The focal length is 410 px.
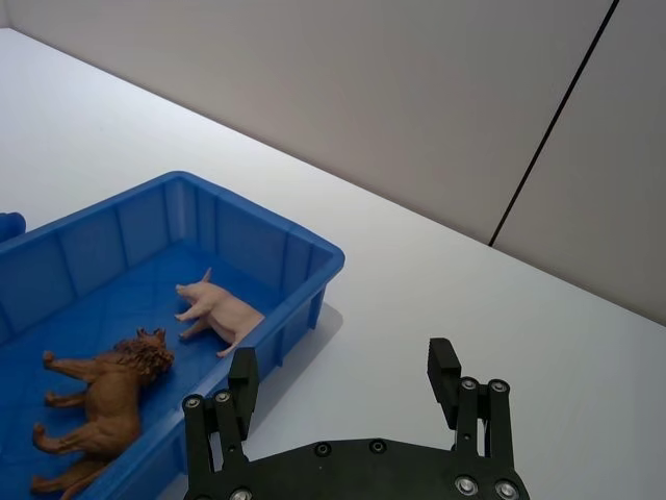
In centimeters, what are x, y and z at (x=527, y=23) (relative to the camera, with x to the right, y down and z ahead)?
(18.0, -20.9, 37.3)

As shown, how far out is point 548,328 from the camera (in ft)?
1.272

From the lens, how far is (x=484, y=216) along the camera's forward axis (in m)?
0.481

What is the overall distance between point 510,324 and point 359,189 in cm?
24.8

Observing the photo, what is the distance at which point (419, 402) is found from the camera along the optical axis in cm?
30.2

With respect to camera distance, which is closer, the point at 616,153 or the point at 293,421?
the point at 293,421

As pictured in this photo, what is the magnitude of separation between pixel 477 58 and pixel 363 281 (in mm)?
251

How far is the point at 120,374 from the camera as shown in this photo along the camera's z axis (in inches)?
9.62

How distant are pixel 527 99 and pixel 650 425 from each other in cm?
30.3

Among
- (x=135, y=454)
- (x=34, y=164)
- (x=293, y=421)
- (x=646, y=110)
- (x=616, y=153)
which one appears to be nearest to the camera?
(x=135, y=454)

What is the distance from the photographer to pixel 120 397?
23.7 centimetres

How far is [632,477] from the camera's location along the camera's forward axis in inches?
11.13

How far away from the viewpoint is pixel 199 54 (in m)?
0.590

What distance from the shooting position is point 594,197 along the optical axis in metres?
0.409

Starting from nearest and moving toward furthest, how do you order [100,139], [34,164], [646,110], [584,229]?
[646,110], [584,229], [34,164], [100,139]

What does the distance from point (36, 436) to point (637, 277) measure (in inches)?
20.53

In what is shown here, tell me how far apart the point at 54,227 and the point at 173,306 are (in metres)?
0.101

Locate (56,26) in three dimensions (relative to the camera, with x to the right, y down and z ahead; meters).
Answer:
(-0.485, -0.396, 0.718)

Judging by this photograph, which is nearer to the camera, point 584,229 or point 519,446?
point 519,446

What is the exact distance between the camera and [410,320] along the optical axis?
36.7 cm

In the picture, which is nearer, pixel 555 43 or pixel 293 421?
pixel 293 421

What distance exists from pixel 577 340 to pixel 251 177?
1.304 feet

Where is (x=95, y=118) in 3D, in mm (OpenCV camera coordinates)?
(-326, -183, 561)
